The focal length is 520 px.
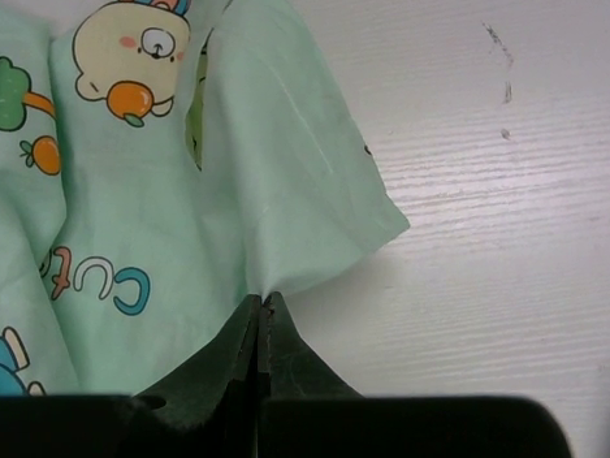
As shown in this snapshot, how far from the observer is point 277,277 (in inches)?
6.43

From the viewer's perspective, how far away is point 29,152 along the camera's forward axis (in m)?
0.262

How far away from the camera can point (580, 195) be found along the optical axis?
0.850ft

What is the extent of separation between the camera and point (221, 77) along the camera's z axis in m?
0.205

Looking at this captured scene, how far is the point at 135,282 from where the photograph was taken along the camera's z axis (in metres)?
0.271

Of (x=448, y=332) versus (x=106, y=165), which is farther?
(x=106, y=165)

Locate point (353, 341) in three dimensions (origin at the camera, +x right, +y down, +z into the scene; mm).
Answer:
(24, 57, 260)

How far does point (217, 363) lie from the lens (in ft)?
0.301

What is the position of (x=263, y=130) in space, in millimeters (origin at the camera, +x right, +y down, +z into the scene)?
(-16, -37, 195)

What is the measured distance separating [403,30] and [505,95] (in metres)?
0.063

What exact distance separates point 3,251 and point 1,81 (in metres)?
0.093

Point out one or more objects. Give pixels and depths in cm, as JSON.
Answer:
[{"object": "cloth", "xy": [124, 182], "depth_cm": 27.9}]

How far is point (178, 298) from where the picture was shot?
0.879ft

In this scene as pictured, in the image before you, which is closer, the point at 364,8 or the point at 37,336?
the point at 37,336

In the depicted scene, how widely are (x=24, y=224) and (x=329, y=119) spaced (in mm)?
167

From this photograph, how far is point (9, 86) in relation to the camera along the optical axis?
0.874ft

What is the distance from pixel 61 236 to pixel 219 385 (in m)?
0.231
